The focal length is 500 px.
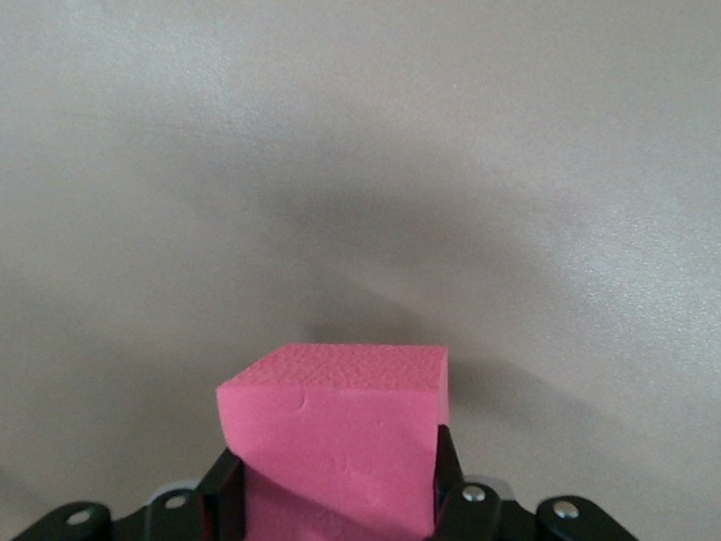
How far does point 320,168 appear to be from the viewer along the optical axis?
0.224 meters

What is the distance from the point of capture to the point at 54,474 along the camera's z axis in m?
0.276

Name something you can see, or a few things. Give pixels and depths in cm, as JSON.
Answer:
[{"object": "pink cube", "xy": [334, 437], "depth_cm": 12.9}]

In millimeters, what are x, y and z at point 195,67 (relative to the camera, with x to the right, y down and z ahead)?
(-78, -97, 237)

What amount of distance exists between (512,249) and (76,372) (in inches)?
9.11

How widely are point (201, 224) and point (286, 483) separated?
0.481ft

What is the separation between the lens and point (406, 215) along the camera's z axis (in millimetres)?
216

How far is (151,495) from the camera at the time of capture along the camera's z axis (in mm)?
262

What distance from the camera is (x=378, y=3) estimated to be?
212 millimetres

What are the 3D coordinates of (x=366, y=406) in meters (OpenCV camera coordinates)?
(0.002, 0.034, 0.127)

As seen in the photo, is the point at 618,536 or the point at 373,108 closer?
the point at 618,536

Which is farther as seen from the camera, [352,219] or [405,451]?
[352,219]

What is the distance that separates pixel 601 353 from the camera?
199 mm

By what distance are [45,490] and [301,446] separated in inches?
9.03

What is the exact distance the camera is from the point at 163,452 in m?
0.257

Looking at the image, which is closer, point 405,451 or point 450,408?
point 405,451

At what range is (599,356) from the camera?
0.654ft

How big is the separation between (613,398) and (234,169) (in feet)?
0.636
